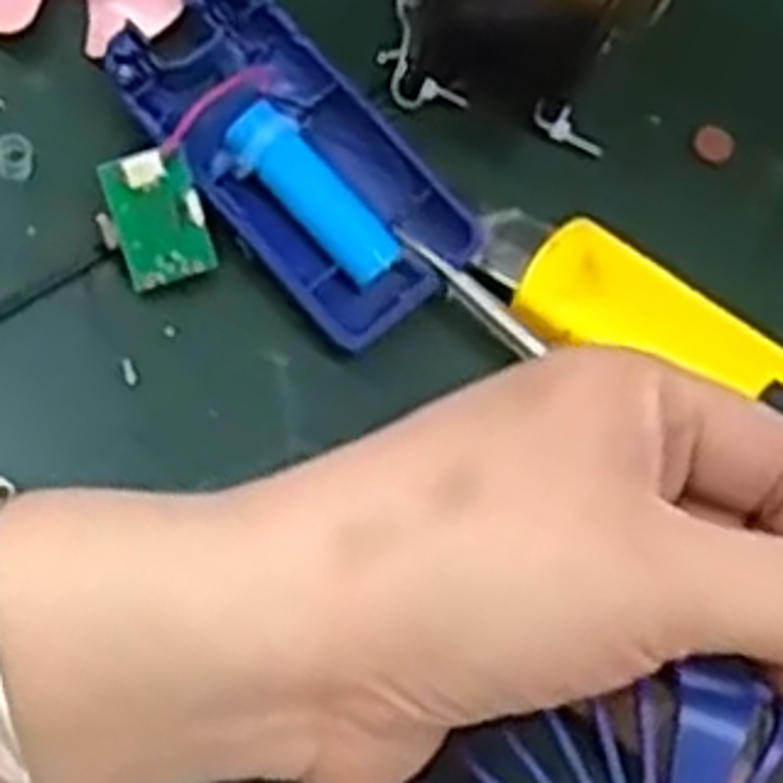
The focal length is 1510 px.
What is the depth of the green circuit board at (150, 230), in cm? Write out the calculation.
Edges: (131, 154), (173, 284)
True size ≈ 3.1 cm
Apparent size = √((173 − 131)² + (284 − 154)²) = 137 px
Depth = focal length × true size ÷ apparent size = 1510 × 3.1 ÷ 137 = 34.2 cm
